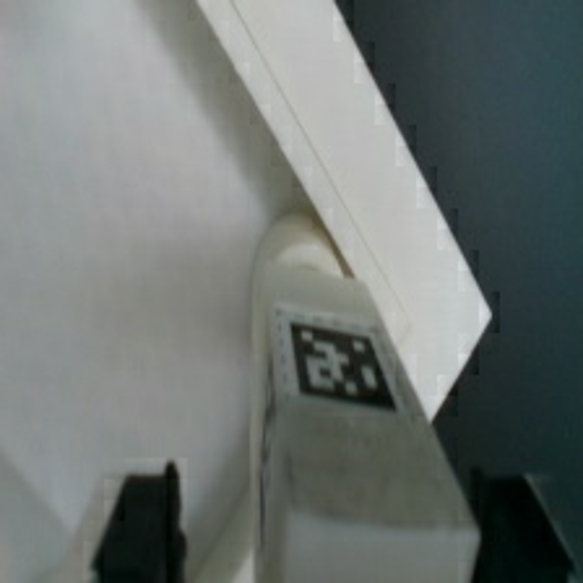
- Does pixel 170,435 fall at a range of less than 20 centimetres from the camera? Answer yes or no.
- Yes.
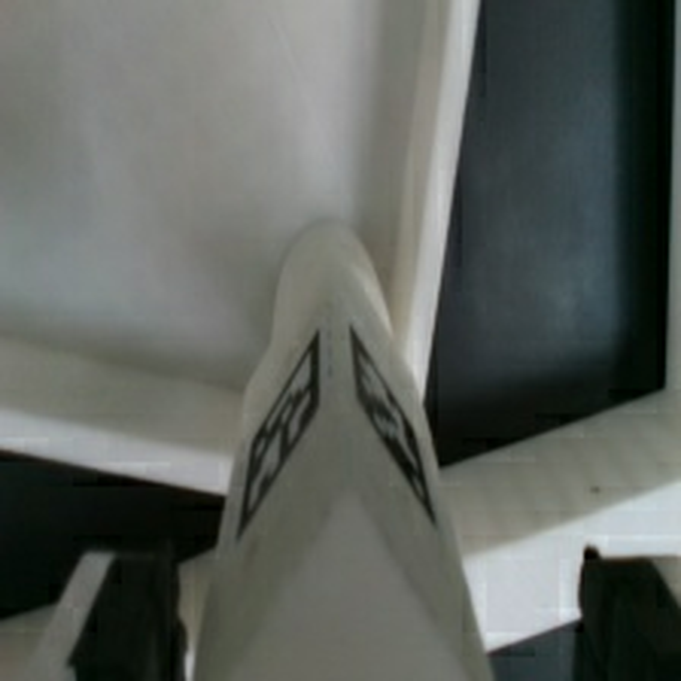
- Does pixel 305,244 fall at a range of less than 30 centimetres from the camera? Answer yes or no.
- Yes.
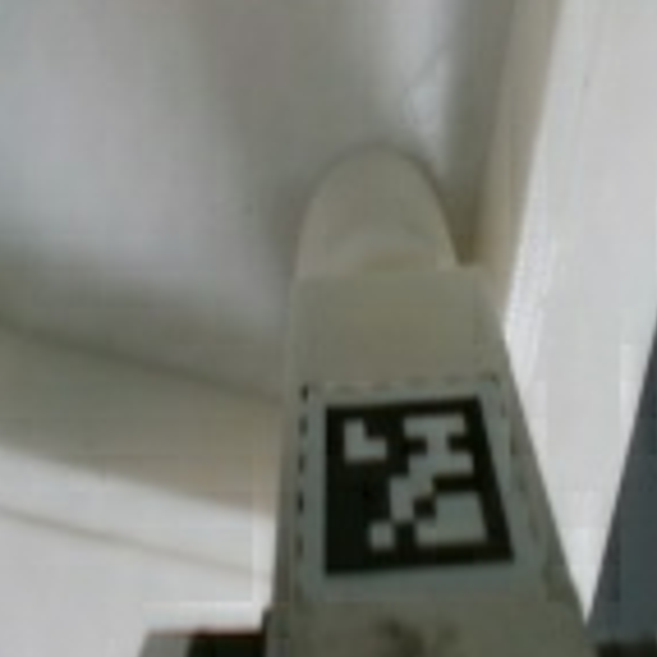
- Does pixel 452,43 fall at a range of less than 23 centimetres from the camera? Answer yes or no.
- Yes.
